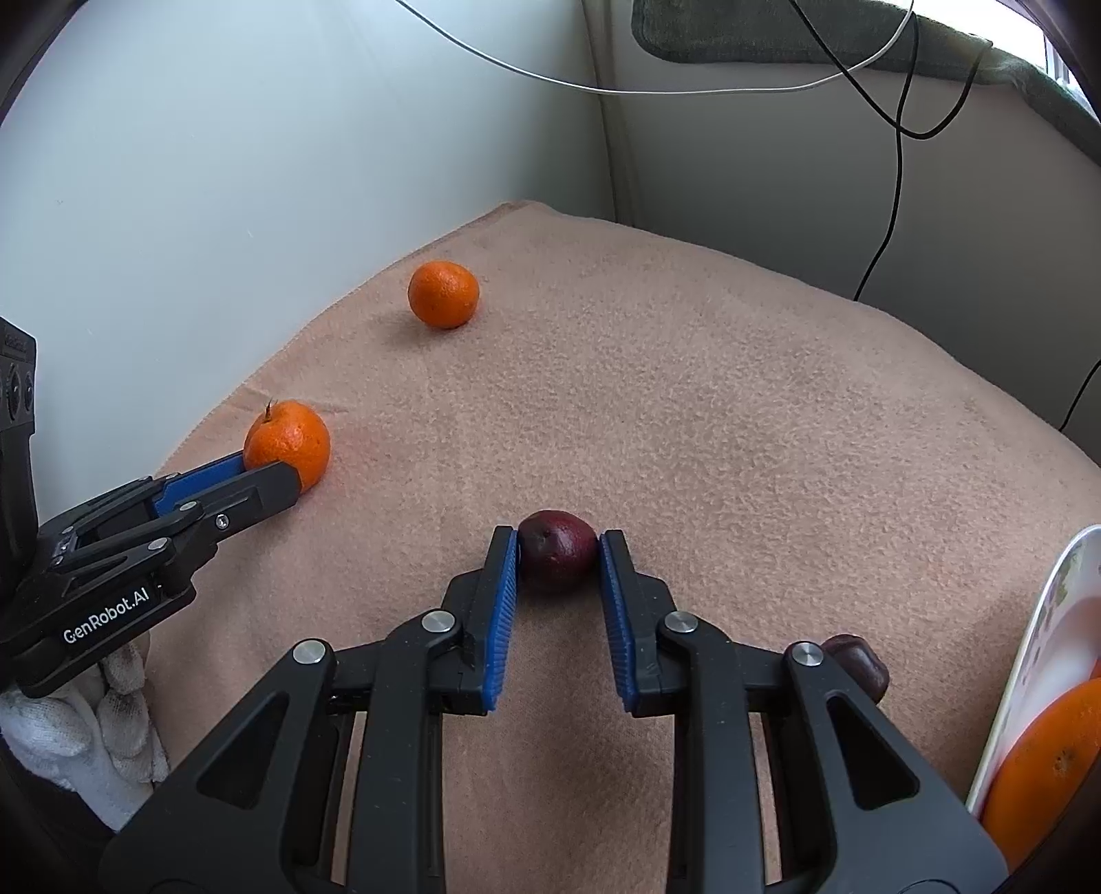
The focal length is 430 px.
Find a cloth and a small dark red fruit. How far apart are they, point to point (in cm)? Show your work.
Cloth: pixel (789, 457), depth ≈ 13.0 cm
Small dark red fruit: pixel (556, 541), depth ≈ 11.4 cm
Offset across the image ≈ 8.4 cm
Depth offset = 13.0 − 11.4 = 1.6 cm
Distance = √(offset across the image² + depth offset²) = √(8.4² + 1.6²) = 8.6 cm
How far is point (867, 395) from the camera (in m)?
0.138
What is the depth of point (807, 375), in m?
0.150
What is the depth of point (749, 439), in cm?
13.8
